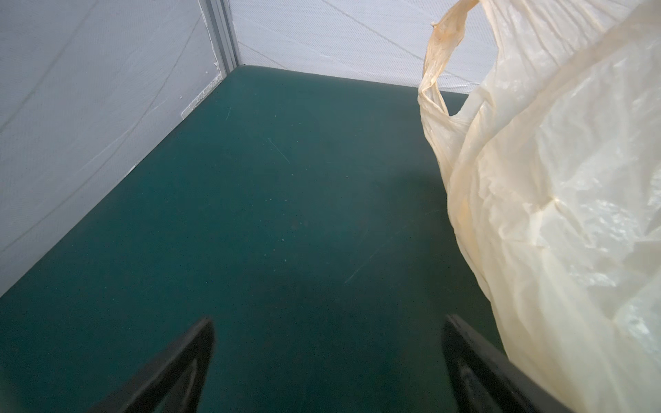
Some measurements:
**Question:** lateral offset of the cream plastic bag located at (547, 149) from the gripper fingers?
Options: 8.8 centimetres right | 8.8 centimetres left
**Answer:** 8.8 centimetres right

**Question:** Along the gripper's own up/down axis, how far is the cream plastic bag from the gripper's pointing line?
Options: 6.4 centimetres down | 6.4 centimetres up
**Answer:** 6.4 centimetres up

**Question:** The cream plastic bag is how far from the camera?
Options: 5.3 centimetres | 9.2 centimetres
**Answer:** 9.2 centimetres

